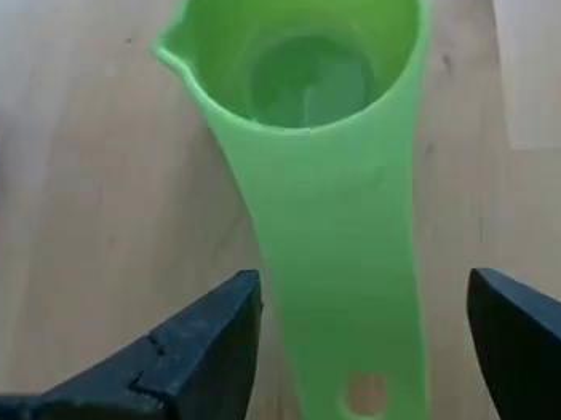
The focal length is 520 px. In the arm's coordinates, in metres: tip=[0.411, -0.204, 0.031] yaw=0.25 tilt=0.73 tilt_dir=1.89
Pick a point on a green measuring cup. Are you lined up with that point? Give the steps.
Green measuring cup: at (302, 55)
Spot straight below the gripper: (362, 290)
Error right in the image ~ -0.015 m
Error up in the image ~ 0.078 m
Image right, in the arm's axes = (cos(yaw), sin(yaw)) = (cos(0.25), sin(0.25)) = (0.969, 0.247)
Image up, in the arm's axes = (-sin(yaw), cos(yaw)) = (-0.247, 0.969)
Move = error right * image right + error up * image up = -0.015 * (0.969, 0.247) + 0.078 * (-0.247, 0.969) = (-0.034, 0.072) m
Target = tip + move = (0.411, -0.204) + (-0.034, 0.072) = (0.377, -0.132) m
Distance to move = sqrt((-0.034)**2 + 0.072**2) = 0.080 m
Lined up (within 0.02 m)? 0.080 >= 0.02, so no
